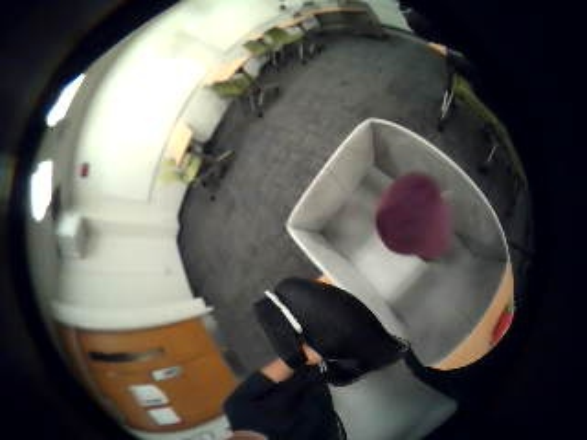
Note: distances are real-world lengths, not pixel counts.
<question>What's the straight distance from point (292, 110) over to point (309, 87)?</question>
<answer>0.416 m.</answer>
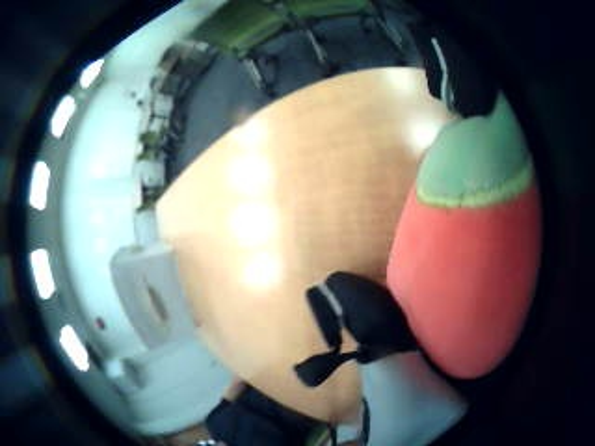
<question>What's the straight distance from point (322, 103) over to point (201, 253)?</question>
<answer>0.241 m.</answer>
